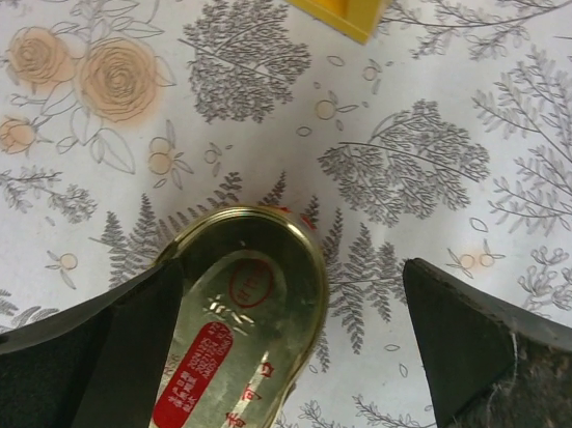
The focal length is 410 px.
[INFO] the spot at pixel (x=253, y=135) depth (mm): 189
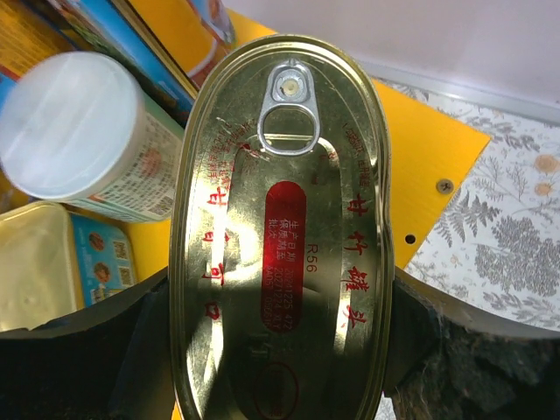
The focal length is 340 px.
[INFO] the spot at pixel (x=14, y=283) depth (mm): 151
